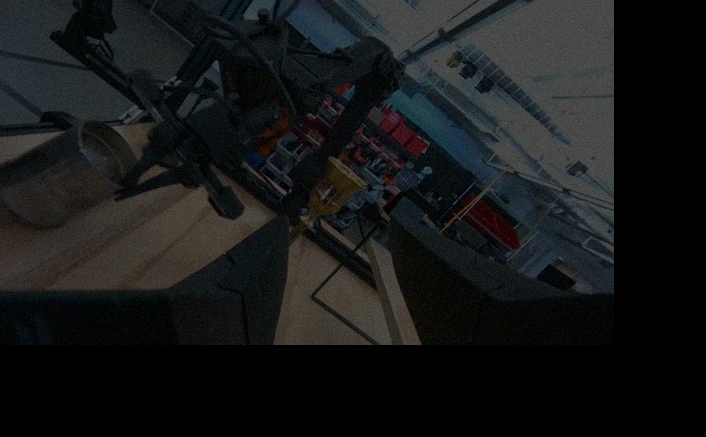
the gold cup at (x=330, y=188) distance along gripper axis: 91 mm
